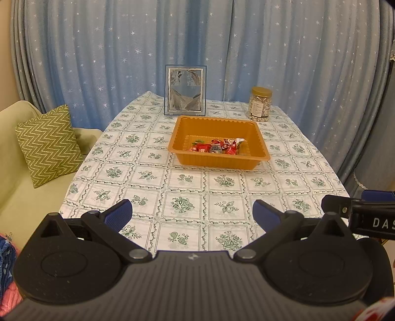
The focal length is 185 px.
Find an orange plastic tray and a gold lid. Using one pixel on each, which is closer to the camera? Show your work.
Orange plastic tray: pixel (192, 158), depth ~ 49.6 cm
Gold lid: pixel (261, 91), depth ~ 72.0 cm
Comparison: 49.6 < 72.0
Closer to the camera: orange plastic tray
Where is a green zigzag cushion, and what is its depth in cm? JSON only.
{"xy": [49, 144], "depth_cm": 81.0}
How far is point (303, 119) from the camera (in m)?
1.077
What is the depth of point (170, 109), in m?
0.756
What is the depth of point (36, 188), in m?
0.801
